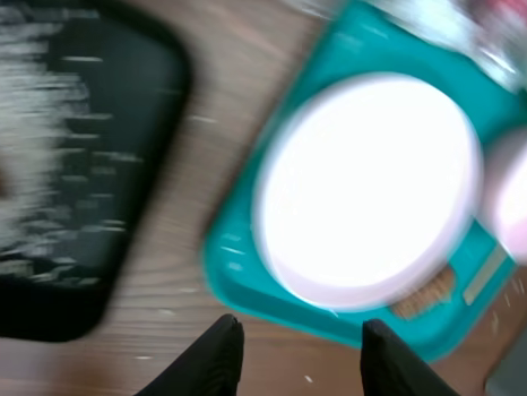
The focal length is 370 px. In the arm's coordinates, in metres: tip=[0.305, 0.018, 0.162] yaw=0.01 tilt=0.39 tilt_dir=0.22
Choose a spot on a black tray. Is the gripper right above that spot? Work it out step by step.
Black tray: pixel (44, 307)
Going straight down, the gripper lands at: (206, 164)
Offset right in the image ≈ -0.107 m
Offset up in the image ≈ -0.078 m
Image right, in the arm's axes = (cos(yaw), sin(yaw)) = (cos(0.01), sin(0.01)) = (1.000, 0.010)
Image up, in the arm's axes = (-sin(yaw), cos(yaw)) = (-0.010, 1.000)
Move = offset right * image right + offset up * image up = -0.107 * (1.000, 0.010) + (-0.078) * (-0.010, 1.000) = (-0.106, -0.079) m
Goal = tip + move = (0.305, 0.018) + (-0.106, -0.079) = (0.199, -0.061) m
Length of the move = sqrt((-0.106)^2 + (-0.079)^2) = 0.132 m
Lined up (within 0.02 m)? 0.132 >= 0.02, so no
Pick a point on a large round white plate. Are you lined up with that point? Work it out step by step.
Large round white plate: pixel (365, 197)
Going straight down, the gripper lands at: (206, 164)
Offset right in the image ≈ 0.121 m
Offset up in the image ≈ -0.037 m
Image right, in the arm's axes = (cos(yaw), sin(yaw)) = (cos(0.01), sin(0.01)) = (1.000, 0.010)
Image up, in the arm's axes = (-sin(yaw), cos(yaw)) = (-0.010, 1.000)
Move = offset right * image right + offset up * image up = 0.121 * (1.000, 0.010) + (-0.037) * (-0.010, 1.000) = (0.121, -0.036) m
Goal = tip + move = (0.305, 0.018) + (0.121, -0.036) = (0.426, -0.018) m
Length of the move = sqrt(0.121^2 + (-0.036)^2) = 0.126 m
Lined up (within 0.02 m)? 0.126 >= 0.02, so no
